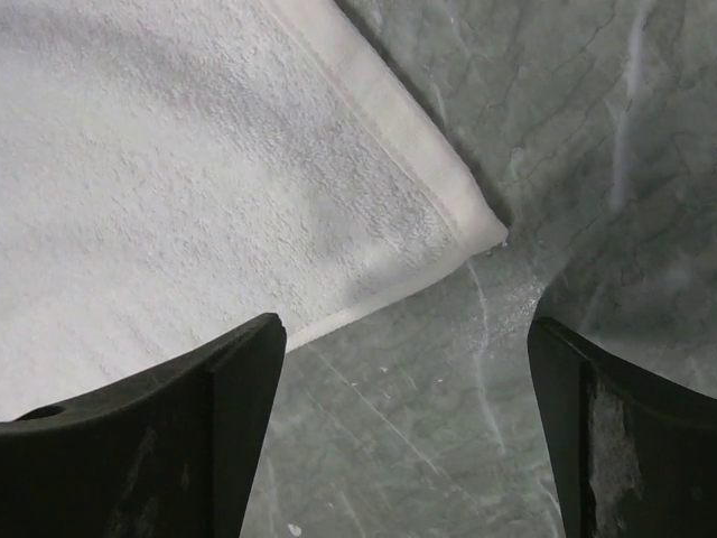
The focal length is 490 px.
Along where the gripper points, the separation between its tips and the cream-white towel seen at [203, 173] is 52 millimeters.
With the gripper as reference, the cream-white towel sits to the left.
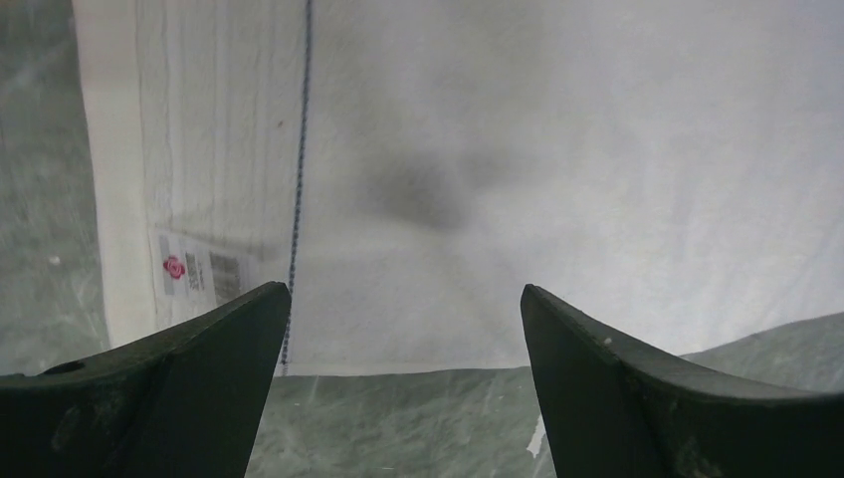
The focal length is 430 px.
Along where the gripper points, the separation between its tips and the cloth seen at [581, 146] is 94 millimeters.
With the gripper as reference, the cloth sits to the right.
